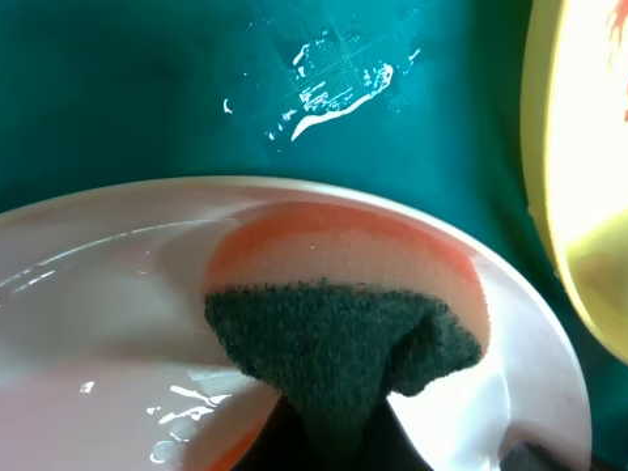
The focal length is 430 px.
Camera distance of the point at (330, 85) (centimetres)? -> approx. 8.6 centimetres
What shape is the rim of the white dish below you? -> Its visible rim is curved, like part of a circle or oval.
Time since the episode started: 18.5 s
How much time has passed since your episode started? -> 18.5 seconds have passed since the episode started.
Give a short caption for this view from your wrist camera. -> Scrubbing pad over a wet white dish
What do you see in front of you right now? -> A dark green, fuzzy-surfaced pad backed by an orange and pale peach piece is over a wet white dish on a teal surface, with part of a yellow dish at the right.
How far is the spot at pixel (41, 431) from the point at (330, 85) (centimetres)? -> approx. 9.9 centimetres
Does the spot at pixel (305, 232) fall at a range of less than 10 centimetres from the camera? -> yes
